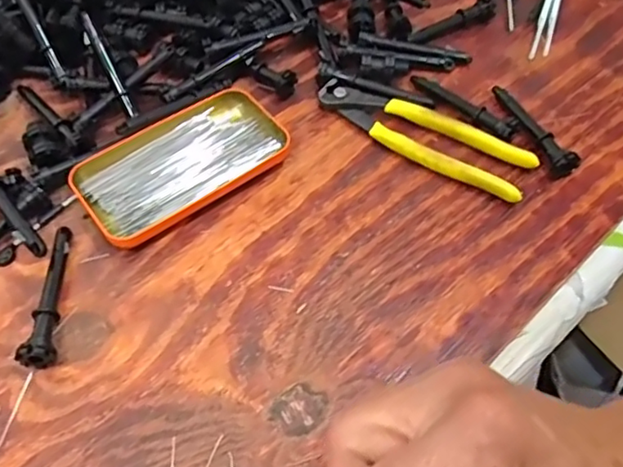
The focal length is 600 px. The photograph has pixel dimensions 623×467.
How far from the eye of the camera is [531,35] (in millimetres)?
531

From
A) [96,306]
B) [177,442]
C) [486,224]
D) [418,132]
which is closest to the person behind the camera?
[177,442]

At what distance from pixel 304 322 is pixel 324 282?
0.031m

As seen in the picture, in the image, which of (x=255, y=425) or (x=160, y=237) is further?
(x=160, y=237)

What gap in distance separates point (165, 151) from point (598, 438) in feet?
1.067

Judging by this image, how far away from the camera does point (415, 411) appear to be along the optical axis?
0.746ft

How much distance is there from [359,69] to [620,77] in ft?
0.742

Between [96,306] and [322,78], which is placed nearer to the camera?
[96,306]

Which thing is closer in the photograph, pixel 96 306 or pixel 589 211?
pixel 96 306

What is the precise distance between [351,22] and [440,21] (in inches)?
3.27

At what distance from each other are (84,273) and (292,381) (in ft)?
0.501

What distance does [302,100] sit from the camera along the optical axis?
0.474m

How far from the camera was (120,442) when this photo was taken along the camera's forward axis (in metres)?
0.322

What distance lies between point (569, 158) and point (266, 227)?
8.64 inches

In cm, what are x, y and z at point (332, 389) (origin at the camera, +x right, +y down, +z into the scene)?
(1.2, 8.9, 34.1)

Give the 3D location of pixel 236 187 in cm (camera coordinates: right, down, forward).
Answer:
(-5.3, -3.3, 42.1)

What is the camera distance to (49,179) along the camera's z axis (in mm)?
410

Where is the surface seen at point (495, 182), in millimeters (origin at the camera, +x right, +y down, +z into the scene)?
(127, -35, 413)

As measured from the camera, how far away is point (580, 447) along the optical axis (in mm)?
215

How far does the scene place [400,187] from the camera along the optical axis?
1.405ft

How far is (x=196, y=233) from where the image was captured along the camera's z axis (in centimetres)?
40.1

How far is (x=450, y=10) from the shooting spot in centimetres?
54.5

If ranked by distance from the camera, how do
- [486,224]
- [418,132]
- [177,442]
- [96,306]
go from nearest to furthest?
[177,442] → [96,306] → [486,224] → [418,132]
